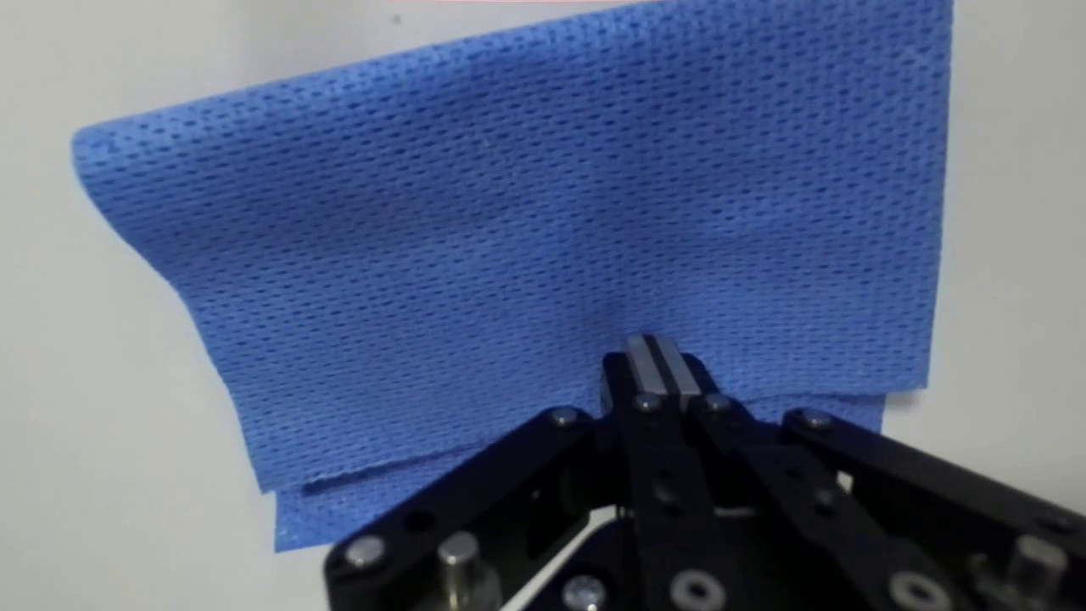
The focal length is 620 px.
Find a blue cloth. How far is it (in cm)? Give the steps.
Location: (420, 217)
Endpoints: (199, 330), (942, 176)
Apparent size = sqrt((942 - 199)^2 + (330 - 176)^2) = 759 px
True size ≈ 18.9 cm
Distance = focal length * true size / apparent size = 620 * 18.9 / 759 = 15.4 cm
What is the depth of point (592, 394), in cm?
18.3
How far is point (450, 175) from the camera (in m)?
0.143
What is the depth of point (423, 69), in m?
0.132
